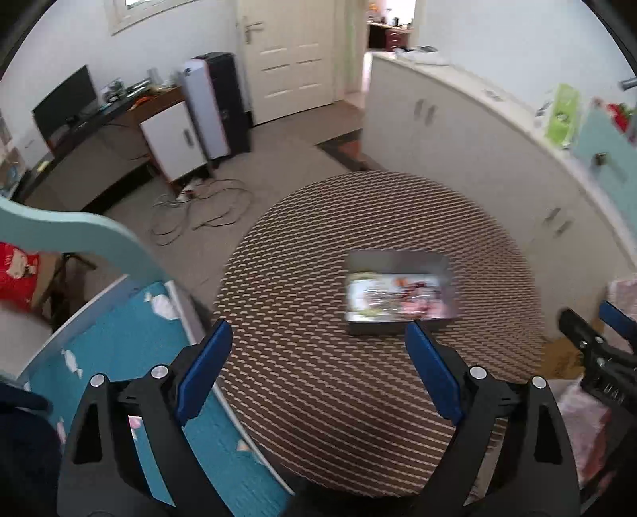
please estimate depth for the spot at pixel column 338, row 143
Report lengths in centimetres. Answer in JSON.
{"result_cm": 171.1}

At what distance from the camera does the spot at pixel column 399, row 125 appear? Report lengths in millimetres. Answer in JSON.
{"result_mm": 1166}

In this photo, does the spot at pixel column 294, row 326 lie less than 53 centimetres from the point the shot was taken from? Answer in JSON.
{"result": true}

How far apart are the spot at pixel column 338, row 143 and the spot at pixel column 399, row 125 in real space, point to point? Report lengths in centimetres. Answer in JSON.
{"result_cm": 63.7}

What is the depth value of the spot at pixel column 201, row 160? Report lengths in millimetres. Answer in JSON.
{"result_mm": 1270}

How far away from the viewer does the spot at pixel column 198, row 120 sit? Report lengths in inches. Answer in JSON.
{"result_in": 46.6}

